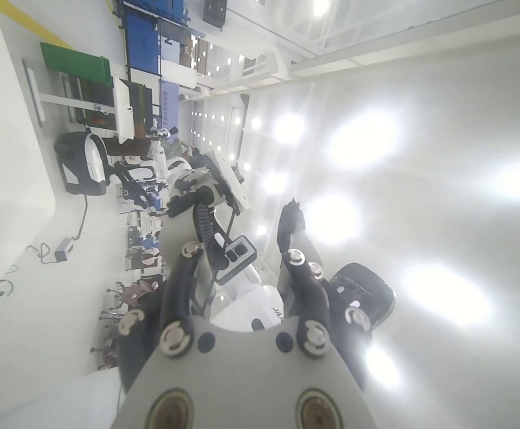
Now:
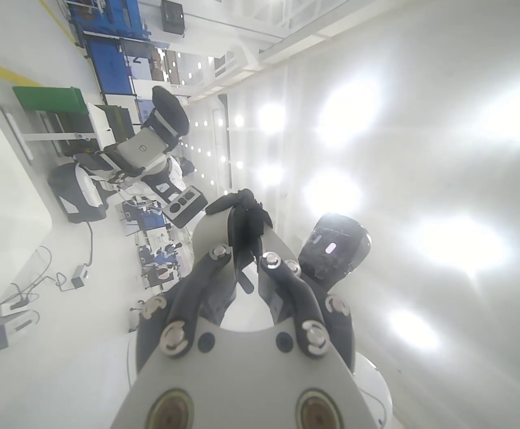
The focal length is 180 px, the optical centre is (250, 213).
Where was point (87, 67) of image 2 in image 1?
[118, 37]
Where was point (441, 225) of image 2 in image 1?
[431, 270]
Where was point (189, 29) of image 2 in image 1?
[228, 24]
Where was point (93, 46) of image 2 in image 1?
[130, 18]
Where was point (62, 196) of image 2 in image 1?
[65, 163]
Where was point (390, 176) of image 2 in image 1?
[392, 212]
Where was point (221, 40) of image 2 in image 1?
[257, 42]
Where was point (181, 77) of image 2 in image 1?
[208, 68]
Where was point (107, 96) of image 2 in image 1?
[132, 70]
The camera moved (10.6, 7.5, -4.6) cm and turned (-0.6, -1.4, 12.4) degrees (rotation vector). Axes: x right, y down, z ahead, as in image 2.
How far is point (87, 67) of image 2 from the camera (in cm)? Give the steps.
Match in image 1: (118, 37)
Lens distortion: small
Corrected for the turn = (118, 37) rotated by (0.6, 1.4, -12.4) degrees = (89, 69)
Shift in x = 89 - 87 = 2 px, too small to triangulate
Depth by eye ≈ 522.5 cm
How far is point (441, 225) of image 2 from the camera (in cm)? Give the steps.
Match in image 1: (431, 270)
Lens distortion: small
Corrected for the turn = (431, 270) rotated by (0.6, 1.4, -12.4) degrees = (448, 228)
Shift in x = 448 - 441 = 7 px, too small to triangulate
Depth by eye ≈ 442.4 cm
